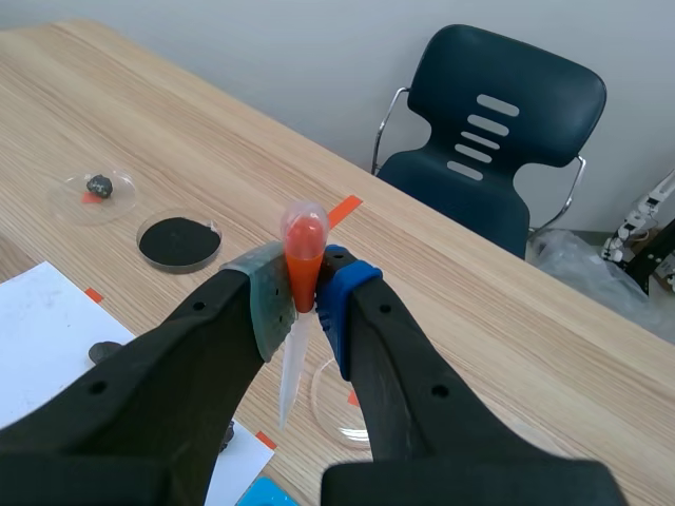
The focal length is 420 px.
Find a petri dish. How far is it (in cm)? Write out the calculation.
Pixel: (335, 410)
Endpoints: (320, 366), (349, 446)
Apparent span = sqrt((349 - 320)^2 + (446 - 366)^2) = 85 px
Actual span: about 7.5 cm
Depth = focal length * actual span / apparent span = 420 * 7.5 / 85 = 37.1 cm
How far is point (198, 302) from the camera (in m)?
0.085
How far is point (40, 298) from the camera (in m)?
0.379
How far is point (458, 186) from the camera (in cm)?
112.5
